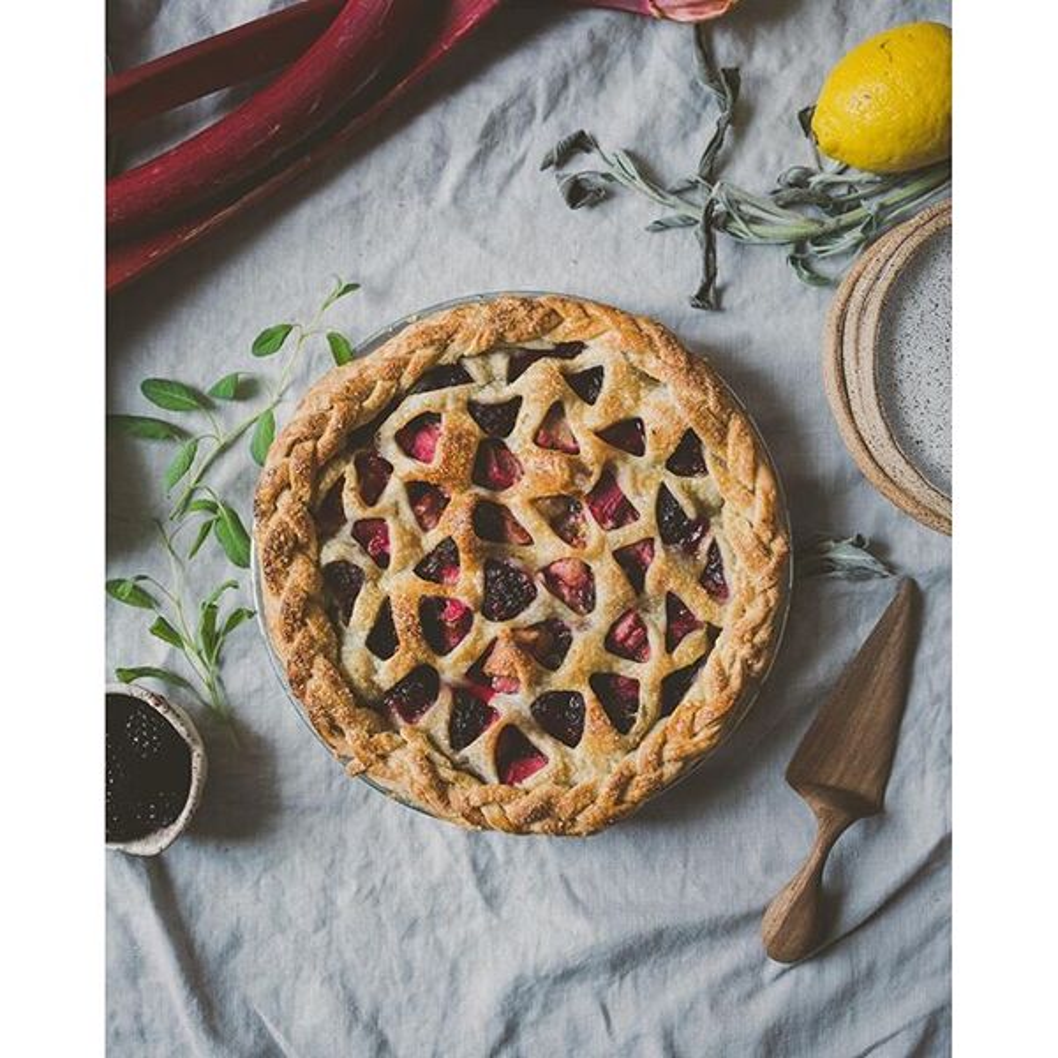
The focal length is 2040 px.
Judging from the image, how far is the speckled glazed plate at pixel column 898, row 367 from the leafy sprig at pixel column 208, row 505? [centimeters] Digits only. 33.3
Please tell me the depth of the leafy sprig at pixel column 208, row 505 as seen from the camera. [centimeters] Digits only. 97.5
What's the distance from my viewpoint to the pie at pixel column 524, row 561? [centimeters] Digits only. 93.6
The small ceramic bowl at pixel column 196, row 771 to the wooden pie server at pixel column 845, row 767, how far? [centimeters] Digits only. 30.8
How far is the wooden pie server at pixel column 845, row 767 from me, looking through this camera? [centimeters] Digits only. 97.8
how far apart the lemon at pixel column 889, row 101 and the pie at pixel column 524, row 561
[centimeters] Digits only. 26.7
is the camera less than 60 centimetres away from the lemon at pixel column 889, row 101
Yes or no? no
